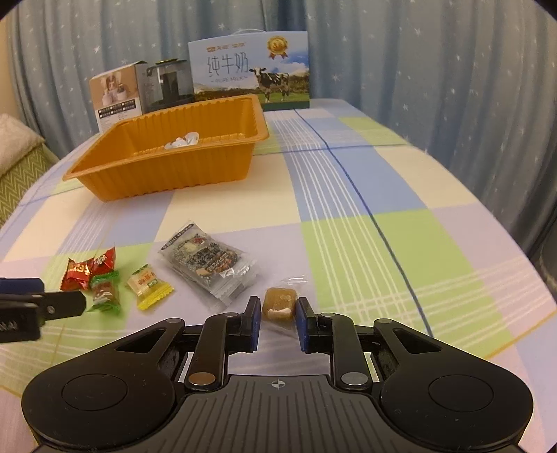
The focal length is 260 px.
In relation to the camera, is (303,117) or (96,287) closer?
(96,287)

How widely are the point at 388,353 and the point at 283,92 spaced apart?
616mm

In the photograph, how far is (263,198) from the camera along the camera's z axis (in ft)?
0.93

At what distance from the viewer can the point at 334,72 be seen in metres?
0.67

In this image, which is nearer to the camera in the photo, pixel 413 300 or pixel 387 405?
pixel 387 405

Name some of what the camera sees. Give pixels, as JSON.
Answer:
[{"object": "clear-wrapped brown candy", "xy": [279, 307]}]

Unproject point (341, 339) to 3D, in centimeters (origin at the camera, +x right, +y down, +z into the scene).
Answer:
(2.0, 3.1, 7.7)

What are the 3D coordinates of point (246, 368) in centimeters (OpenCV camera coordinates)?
(-1.9, 7.8, 14.6)

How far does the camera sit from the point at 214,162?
28.4 cm

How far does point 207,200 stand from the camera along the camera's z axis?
288 millimetres

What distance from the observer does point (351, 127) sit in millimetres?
453

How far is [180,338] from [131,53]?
109.3 centimetres

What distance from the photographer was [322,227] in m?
0.24

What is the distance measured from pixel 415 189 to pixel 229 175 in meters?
0.23

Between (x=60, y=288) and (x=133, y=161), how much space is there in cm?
15.6

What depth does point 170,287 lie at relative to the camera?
192 mm

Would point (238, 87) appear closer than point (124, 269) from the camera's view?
No

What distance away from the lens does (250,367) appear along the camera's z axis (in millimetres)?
147
